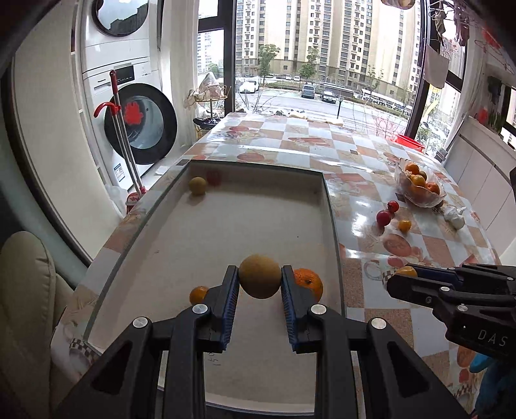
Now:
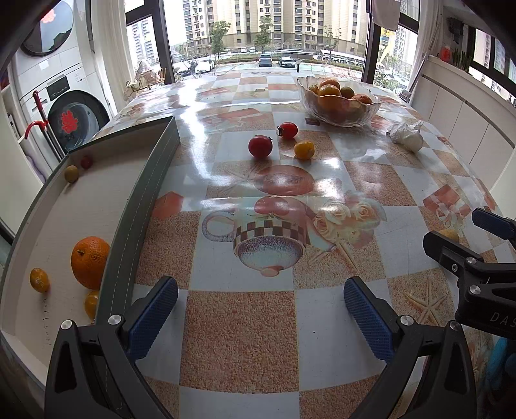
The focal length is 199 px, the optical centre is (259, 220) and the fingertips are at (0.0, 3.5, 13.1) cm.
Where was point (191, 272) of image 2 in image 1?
[363, 297]
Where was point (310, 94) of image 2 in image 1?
[406, 180]
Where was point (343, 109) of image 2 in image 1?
[425, 196]
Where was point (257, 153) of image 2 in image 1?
[381, 224]
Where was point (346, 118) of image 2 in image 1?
[424, 201]
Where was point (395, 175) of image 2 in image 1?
[446, 247]
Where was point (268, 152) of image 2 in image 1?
[387, 224]
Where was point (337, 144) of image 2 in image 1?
[417, 221]
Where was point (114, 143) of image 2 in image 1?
[256, 173]
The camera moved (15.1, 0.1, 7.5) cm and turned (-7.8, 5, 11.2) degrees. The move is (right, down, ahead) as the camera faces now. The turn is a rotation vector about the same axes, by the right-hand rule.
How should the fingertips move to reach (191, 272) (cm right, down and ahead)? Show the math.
Same point in image 1: (363, 297)
Lens distortion: too large to triangulate
Depth by eye ≈ 12.1 cm
Right of the camera ≈ -4.4 cm
Down from the camera ≈ 3.4 cm
Offset = (right, down, depth) − fingertips = (-4.4, 3.4, 12.1) − (0.0, 3.5, 13.1) = (-4.4, -0.1, -1.0) cm
Between the fingers? maybe
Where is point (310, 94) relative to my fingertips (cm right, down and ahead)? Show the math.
Same point in image 1: (406, 180)
Lens distortion: too large to triangulate
Depth by eye ≈ 21.4 cm
Right of the camera ≈ 6.5 cm
Down from the camera ≈ -16.2 cm
Offset = (right, down, depth) − fingertips = (6.5, -16.2, 21.4) − (0.0, 3.5, 13.1) = (6.5, -19.7, 8.3) cm
Between the fingers? no
